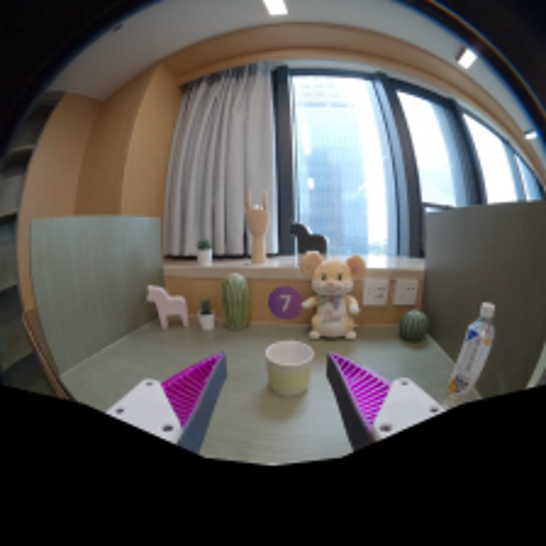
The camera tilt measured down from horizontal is 10 deg.
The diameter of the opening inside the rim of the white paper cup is 3 inches.
